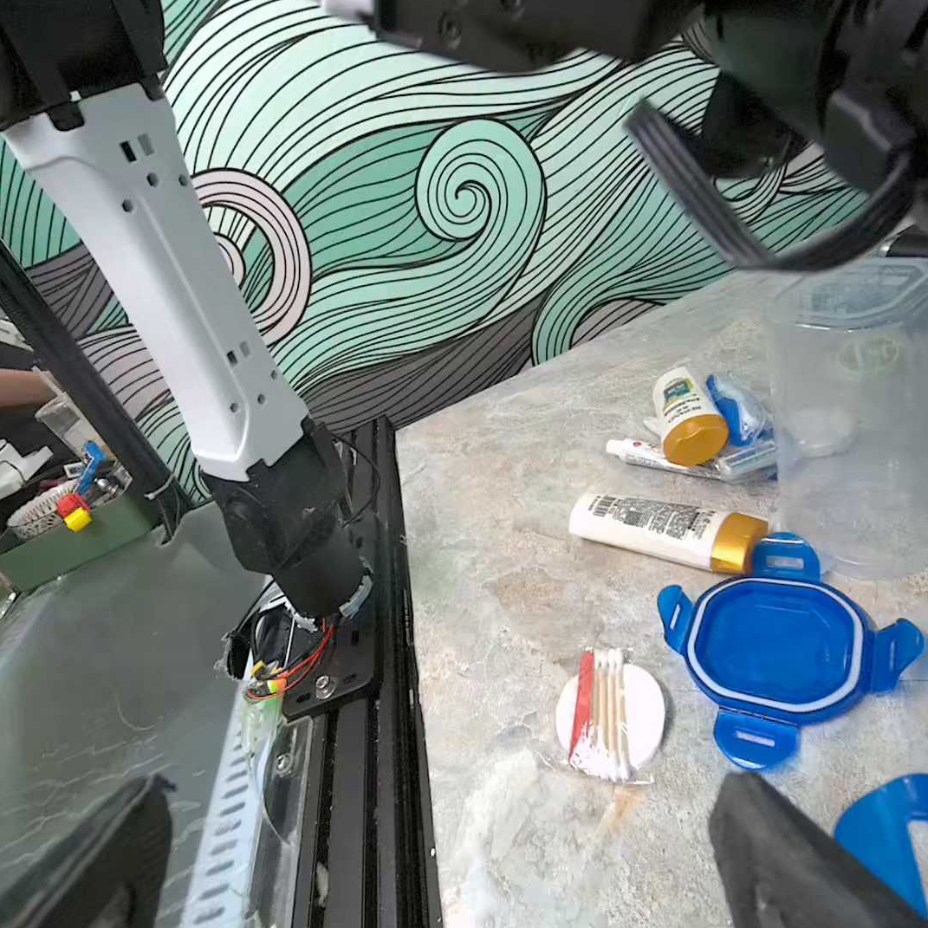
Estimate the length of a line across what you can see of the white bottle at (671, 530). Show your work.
True size ≈ 11.5 cm
Edges: (572, 511), (753, 547)
Apparent size = √((753 − 572)² + (547 − 511)²) = 185 px
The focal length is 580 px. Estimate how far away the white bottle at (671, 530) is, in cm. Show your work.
Distance = focal length × true size ÷ apparent size = 580 × 11.5 ÷ 185 = 36.1 cm
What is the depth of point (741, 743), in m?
0.276
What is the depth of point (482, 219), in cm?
65.4
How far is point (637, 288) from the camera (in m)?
0.706
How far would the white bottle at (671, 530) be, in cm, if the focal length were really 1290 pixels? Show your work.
Distance = focal length × true size ÷ apparent size = 1290 × 11.5 ÷ 185 = 80.2 cm
